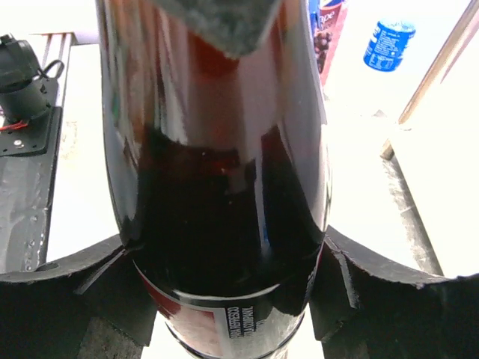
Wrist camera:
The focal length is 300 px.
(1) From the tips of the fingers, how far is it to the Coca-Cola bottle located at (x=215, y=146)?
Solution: Around 3.7 inches
